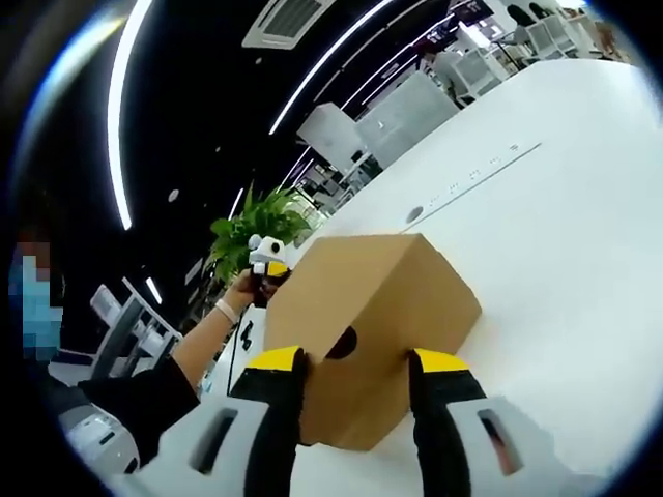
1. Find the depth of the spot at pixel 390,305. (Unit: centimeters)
11.5 cm
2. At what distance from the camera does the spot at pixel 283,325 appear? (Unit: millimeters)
178 mm
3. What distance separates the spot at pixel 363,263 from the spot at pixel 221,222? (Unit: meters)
0.579 m
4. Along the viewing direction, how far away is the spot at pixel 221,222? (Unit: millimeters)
566 mm
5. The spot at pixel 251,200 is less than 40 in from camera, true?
Yep
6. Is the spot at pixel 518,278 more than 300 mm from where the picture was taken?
Nope
